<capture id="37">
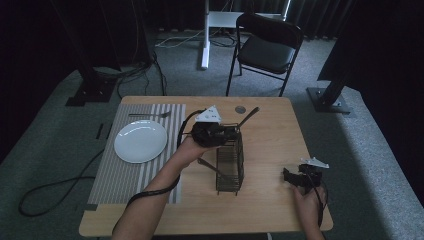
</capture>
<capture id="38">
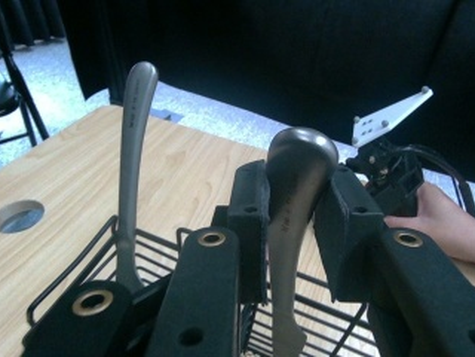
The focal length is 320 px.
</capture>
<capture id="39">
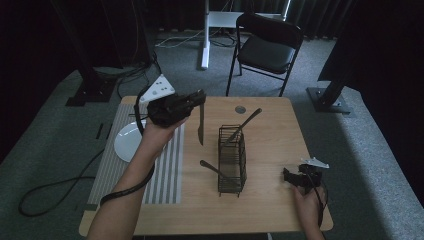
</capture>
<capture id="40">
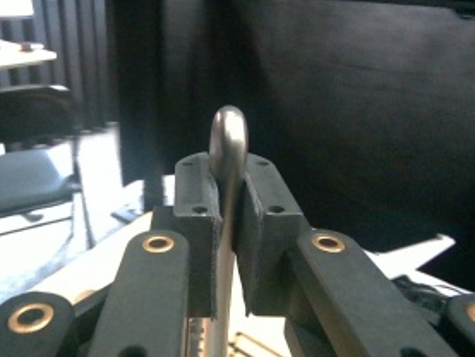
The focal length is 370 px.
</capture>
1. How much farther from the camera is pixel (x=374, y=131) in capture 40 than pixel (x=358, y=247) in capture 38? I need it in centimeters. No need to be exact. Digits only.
117
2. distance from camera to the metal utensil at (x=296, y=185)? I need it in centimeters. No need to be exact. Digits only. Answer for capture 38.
9
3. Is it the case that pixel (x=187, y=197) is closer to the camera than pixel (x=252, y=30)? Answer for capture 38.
yes
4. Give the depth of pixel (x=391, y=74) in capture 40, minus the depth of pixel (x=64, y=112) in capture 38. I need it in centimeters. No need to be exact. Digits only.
-48
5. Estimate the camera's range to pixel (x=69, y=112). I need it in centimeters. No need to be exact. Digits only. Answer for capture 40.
95
